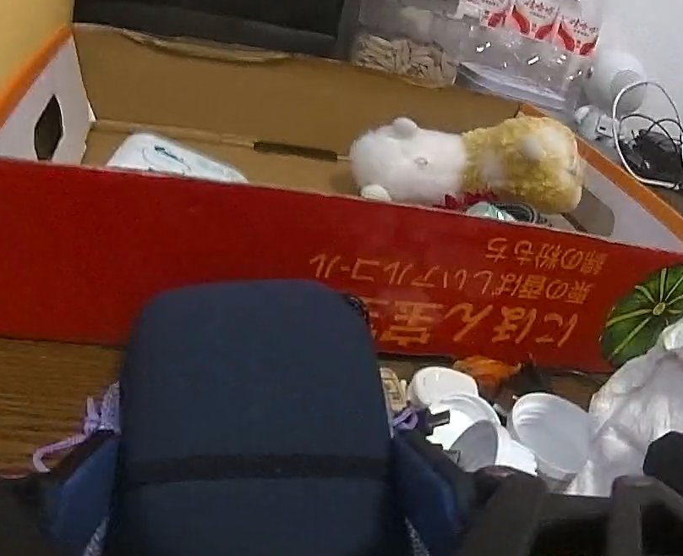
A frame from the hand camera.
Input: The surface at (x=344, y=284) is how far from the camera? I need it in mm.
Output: 219 millimeters
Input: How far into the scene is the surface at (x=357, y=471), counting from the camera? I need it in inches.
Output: 5.0 inches
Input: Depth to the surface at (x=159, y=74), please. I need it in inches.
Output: 14.9 inches
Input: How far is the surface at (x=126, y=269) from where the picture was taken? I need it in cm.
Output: 19.7 centimeters
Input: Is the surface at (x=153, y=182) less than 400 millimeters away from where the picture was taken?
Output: Yep
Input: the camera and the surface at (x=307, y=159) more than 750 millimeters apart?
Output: Nope
